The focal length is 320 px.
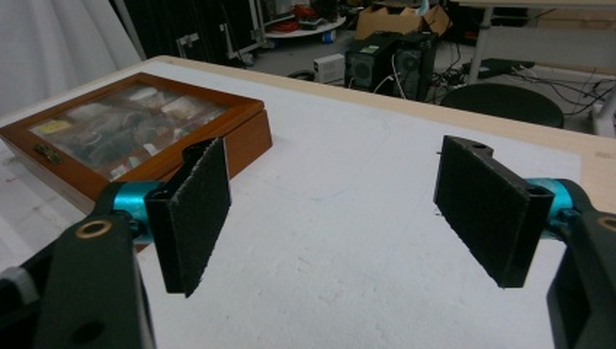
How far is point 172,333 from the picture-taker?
224 mm

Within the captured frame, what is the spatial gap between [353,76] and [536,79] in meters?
1.211

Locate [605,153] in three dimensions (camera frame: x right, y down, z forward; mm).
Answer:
(338, -23, 357)

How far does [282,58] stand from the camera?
8.947ft

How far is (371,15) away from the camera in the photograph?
2.472 meters

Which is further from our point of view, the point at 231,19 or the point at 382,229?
the point at 231,19

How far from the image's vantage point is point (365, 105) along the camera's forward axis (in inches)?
19.07

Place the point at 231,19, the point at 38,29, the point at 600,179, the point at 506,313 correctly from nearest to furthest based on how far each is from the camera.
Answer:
the point at 506,313 < the point at 600,179 < the point at 38,29 < the point at 231,19

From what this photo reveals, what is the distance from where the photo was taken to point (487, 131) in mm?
400

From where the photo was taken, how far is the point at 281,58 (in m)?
2.732

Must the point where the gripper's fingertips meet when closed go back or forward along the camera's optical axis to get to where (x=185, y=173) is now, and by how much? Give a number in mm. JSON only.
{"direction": "back", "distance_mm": 28}

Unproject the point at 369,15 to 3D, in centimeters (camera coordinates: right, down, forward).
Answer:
(48.9, -125.2, 248.1)

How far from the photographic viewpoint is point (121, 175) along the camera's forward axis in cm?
29.2

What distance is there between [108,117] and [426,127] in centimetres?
40.2

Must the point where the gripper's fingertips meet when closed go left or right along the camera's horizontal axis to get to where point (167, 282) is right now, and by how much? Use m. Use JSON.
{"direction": "left", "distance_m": 0.044}

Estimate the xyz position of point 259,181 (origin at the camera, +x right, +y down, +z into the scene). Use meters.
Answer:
(-0.053, 0.008, 0.349)

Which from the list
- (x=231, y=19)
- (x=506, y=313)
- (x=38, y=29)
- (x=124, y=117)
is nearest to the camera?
(x=506, y=313)

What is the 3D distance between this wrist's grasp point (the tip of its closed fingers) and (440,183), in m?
0.039

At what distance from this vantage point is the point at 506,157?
1.126 feet

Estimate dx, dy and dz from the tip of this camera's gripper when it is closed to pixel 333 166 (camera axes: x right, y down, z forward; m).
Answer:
(0.020, -0.015, 0.244)

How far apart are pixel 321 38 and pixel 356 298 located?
3.145 meters

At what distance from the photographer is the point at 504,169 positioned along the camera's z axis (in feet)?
0.280

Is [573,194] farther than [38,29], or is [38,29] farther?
[38,29]

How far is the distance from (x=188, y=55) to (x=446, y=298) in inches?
87.75

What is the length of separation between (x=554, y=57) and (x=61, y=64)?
232.9cm

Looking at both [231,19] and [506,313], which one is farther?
[231,19]

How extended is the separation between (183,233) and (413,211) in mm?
253
